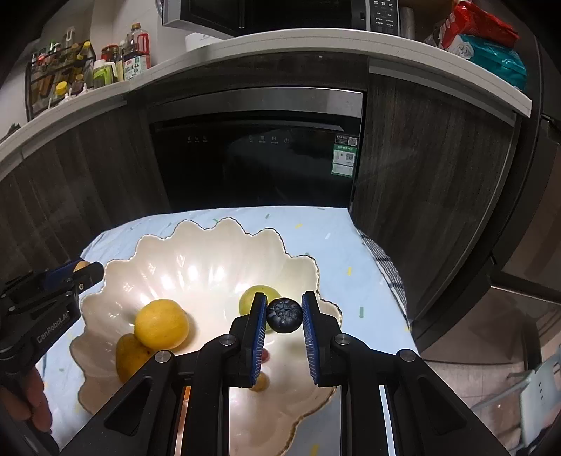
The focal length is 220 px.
[INFO] range to pixel (226, 230): 266 mm
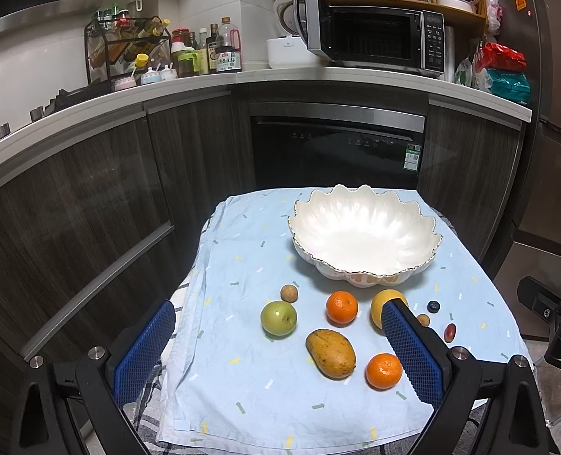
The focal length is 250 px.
[INFO] range to pixel (273, 257): 460 mm
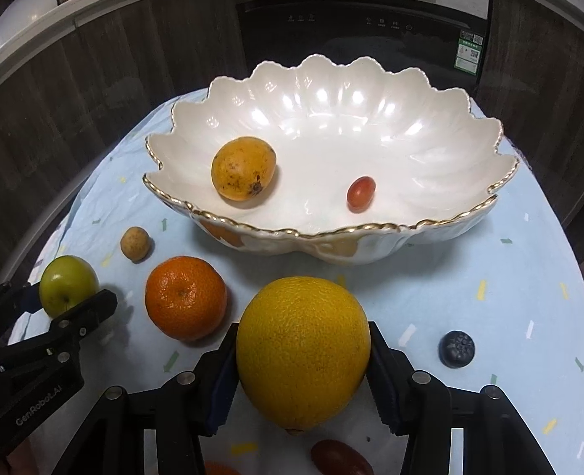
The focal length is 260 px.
[INFO] range to pixel (90, 308): 116 mm
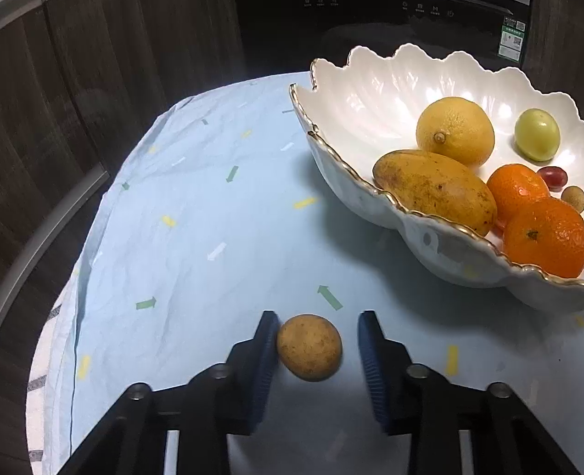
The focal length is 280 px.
[INFO] range to pixel (317, 89): 169 mm
